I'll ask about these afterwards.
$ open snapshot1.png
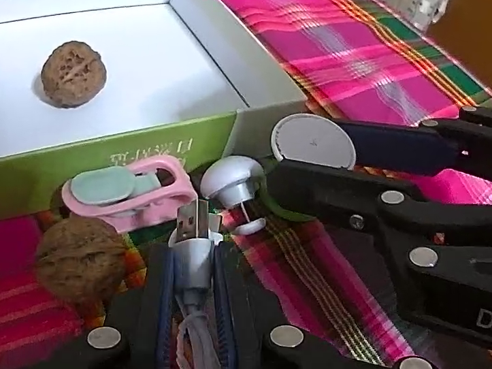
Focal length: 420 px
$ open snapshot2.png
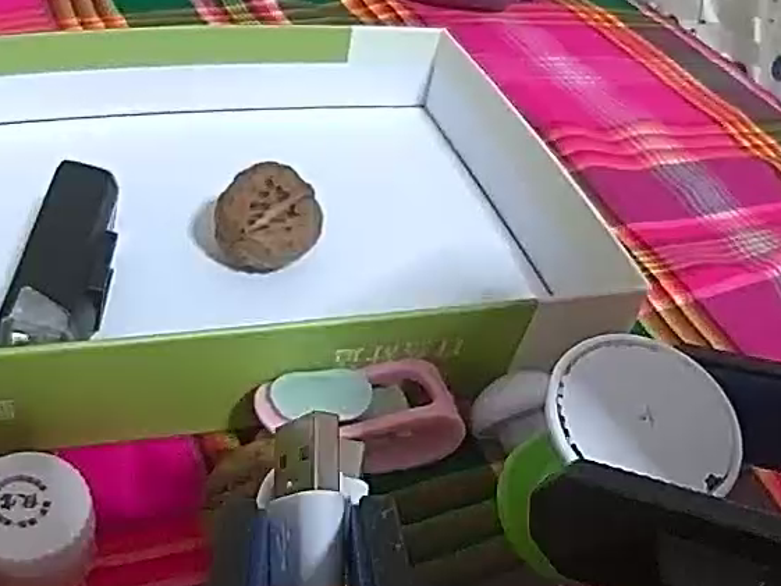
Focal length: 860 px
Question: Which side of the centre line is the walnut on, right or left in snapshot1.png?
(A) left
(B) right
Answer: A

